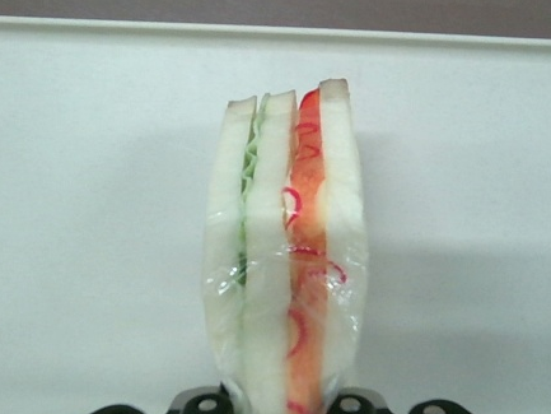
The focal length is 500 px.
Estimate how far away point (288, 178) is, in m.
0.168
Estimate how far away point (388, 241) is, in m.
0.277
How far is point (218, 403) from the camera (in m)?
0.122
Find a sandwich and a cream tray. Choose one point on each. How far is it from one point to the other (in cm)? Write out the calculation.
Sandwich: at (286, 278), depth ≈ 14.4 cm
Cream tray: at (64, 214), depth ≈ 26.8 cm
Gap in the image plane ≈ 13.2 cm
Depth gap = 26.8 - 14.4 = 12.4 cm
Total distance = sqrt(gap in the image plane^2 + depth gap^2) = sqrt(13.2^2 + 12.4^2) = 18.1 cm
